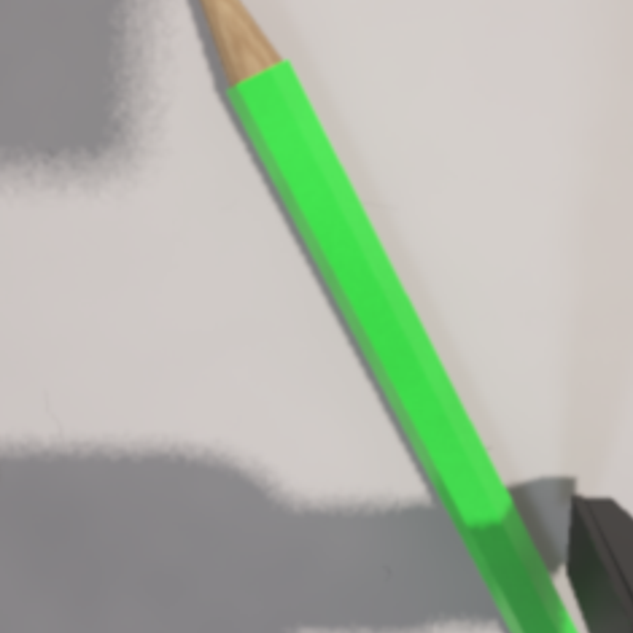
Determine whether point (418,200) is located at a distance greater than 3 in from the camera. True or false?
True

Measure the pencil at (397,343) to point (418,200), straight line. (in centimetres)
2.0 cm

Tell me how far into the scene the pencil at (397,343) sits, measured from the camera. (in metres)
0.119 m

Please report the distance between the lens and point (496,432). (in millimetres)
132 mm

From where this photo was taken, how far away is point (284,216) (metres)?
0.123 m

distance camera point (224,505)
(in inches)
5.5 in

